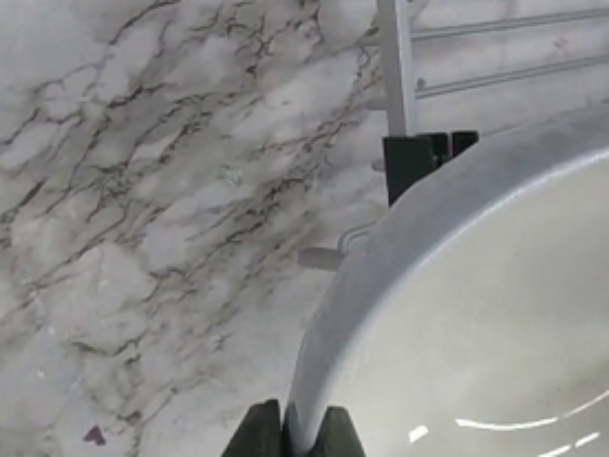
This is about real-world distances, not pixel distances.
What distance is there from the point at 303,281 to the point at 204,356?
0.060 metres

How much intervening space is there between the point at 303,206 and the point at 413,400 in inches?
8.82

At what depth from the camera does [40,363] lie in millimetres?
307

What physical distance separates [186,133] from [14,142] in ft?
0.224

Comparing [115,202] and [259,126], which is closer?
[115,202]

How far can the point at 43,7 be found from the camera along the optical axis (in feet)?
0.979

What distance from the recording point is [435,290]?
0.512 ft

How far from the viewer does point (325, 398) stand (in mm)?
121

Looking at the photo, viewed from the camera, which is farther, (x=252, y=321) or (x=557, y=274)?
(x=252, y=321)

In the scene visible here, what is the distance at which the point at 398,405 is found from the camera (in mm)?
162

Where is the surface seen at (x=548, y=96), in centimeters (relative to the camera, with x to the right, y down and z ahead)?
(14.0, -7.5, 50.0)

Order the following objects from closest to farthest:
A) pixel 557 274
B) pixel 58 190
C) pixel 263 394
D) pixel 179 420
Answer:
1. pixel 557 274
2. pixel 58 190
3. pixel 179 420
4. pixel 263 394

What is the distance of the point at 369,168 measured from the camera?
0.409m

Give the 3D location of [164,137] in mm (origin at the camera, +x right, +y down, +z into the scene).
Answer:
(-52, -33, 334)

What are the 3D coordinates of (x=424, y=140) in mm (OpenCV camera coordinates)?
(44, -31, 315)

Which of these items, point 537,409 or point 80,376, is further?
point 80,376

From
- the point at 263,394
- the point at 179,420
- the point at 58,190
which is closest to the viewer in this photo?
the point at 58,190

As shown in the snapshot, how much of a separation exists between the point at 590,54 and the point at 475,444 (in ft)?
1.335

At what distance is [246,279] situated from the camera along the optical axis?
1.198 ft

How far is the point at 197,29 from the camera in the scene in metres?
0.339

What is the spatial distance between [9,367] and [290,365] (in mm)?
129

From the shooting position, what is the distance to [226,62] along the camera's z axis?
1.146 feet

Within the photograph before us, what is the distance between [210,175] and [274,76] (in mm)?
52
